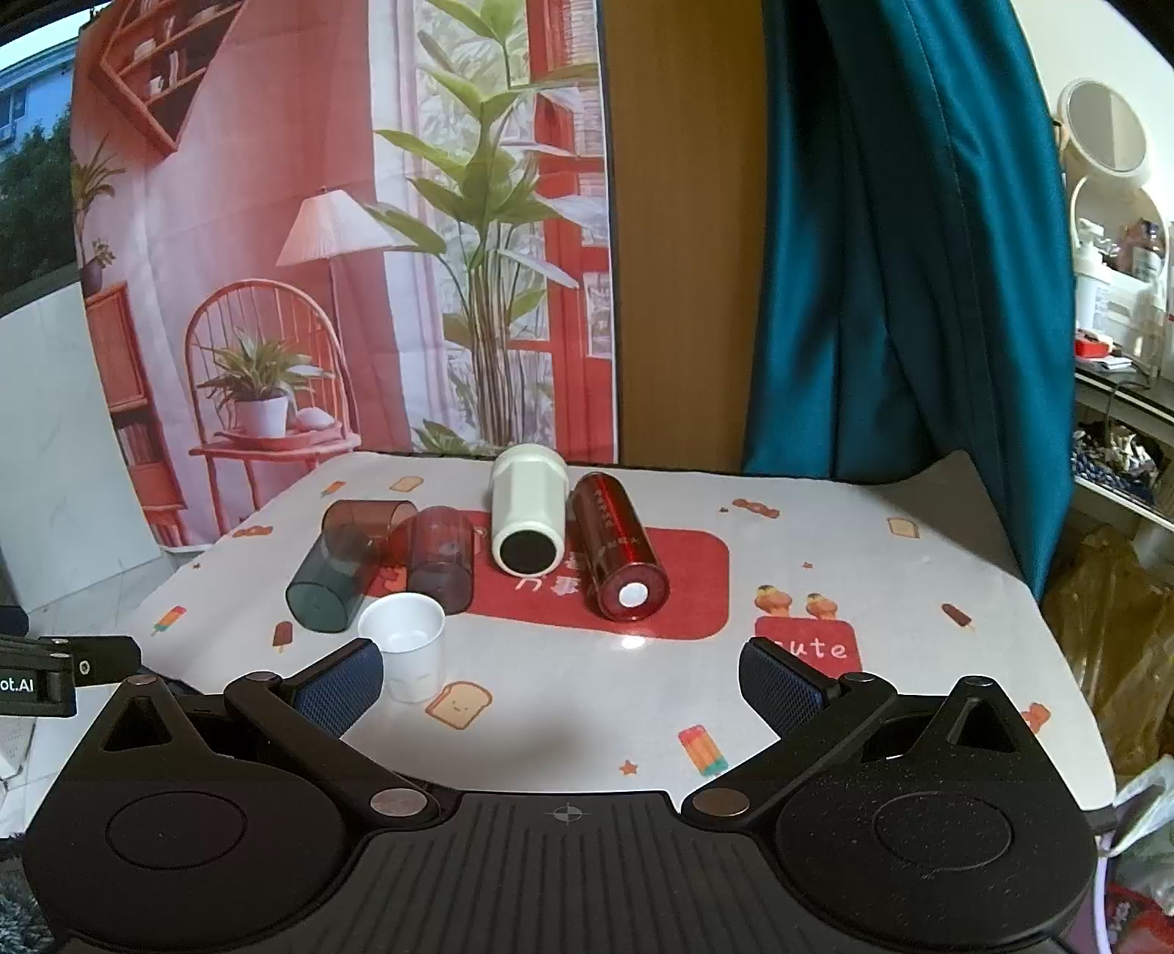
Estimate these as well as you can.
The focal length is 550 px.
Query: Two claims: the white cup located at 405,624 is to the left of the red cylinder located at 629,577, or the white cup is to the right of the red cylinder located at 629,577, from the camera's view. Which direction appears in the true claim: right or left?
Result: Left
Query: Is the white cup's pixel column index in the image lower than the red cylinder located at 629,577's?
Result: Yes
